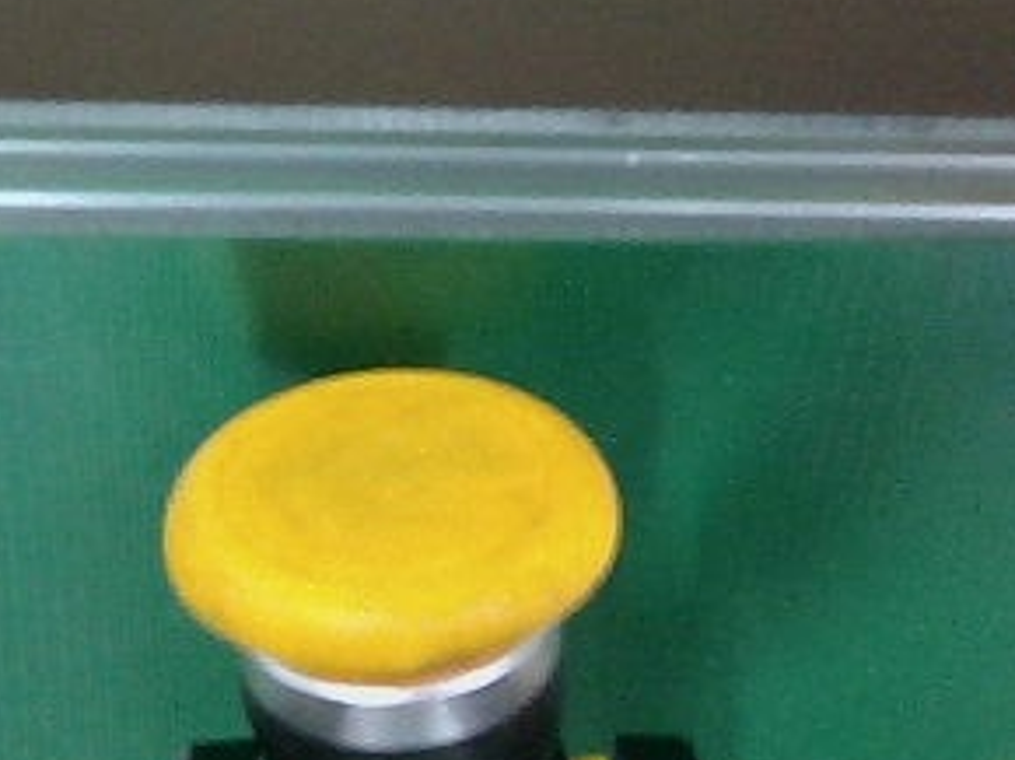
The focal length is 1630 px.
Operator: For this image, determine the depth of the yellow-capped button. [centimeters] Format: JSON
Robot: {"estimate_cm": 14.0}
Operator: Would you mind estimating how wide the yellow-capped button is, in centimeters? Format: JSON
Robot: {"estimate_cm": 3.9}
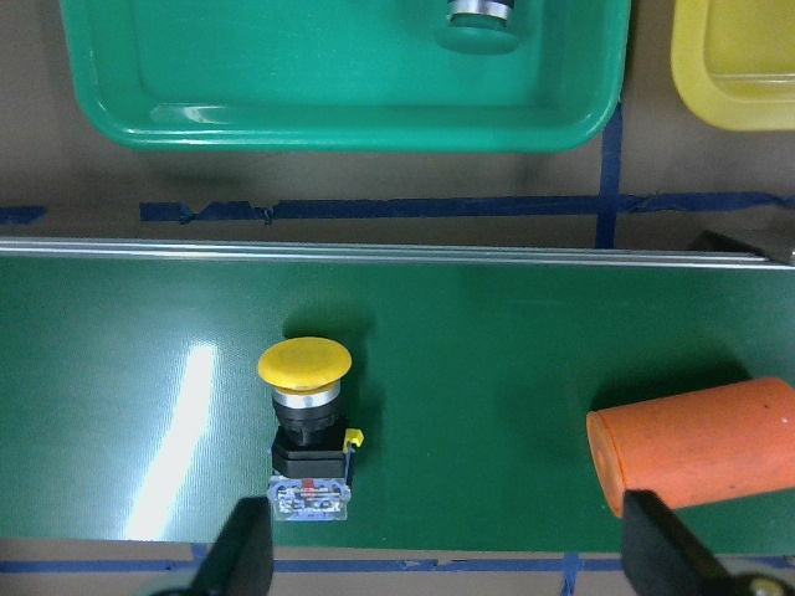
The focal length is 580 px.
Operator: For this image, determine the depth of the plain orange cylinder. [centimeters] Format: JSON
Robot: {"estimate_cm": 23.2}
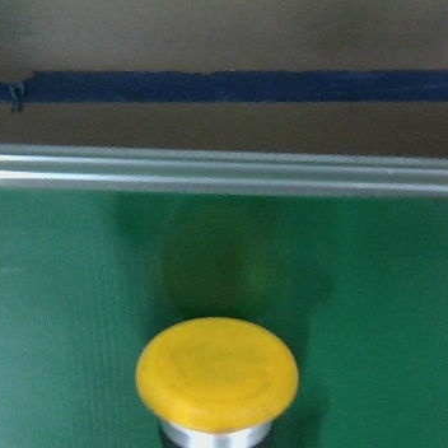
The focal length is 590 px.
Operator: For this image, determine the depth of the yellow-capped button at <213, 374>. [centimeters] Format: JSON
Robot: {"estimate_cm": 14.4}
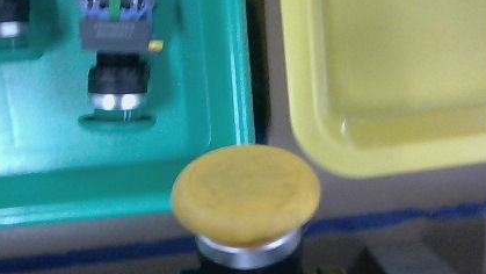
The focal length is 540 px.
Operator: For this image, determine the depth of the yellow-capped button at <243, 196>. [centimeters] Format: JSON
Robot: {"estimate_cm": 14.0}
